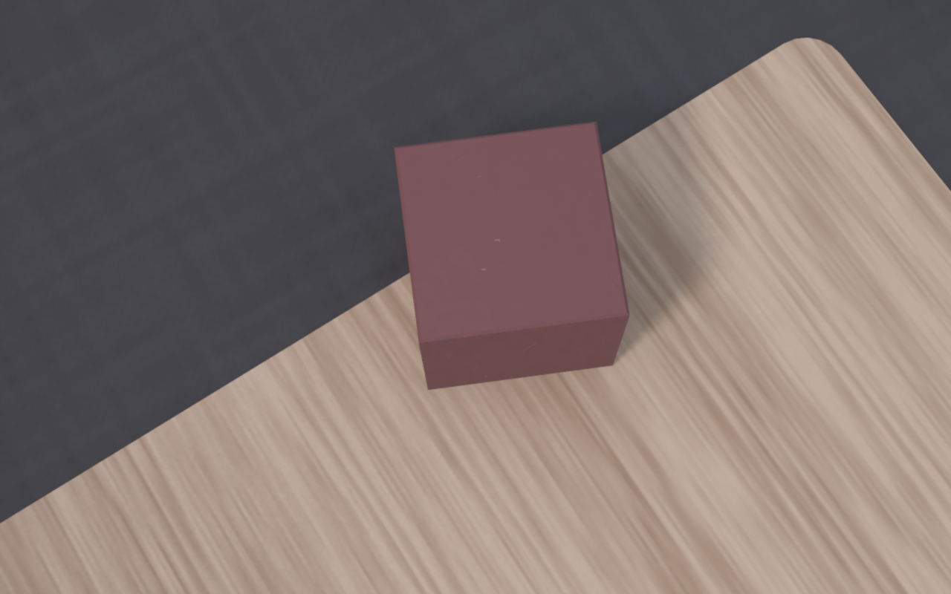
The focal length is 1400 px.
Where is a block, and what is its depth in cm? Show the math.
Location: (512, 255)
Opposite edges: (409, 268), (616, 241)
Apparent span = √((616 − 409)² + (268 − 241)²) = 209 px
Actual span ≈ 4.1 cm
Depth = focal length × actual span ÷ apparent span = 1400 × 4.1 ÷ 209 = 27.5 cm
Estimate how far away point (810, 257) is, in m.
0.313
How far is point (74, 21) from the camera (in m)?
0.333
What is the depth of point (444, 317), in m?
0.267
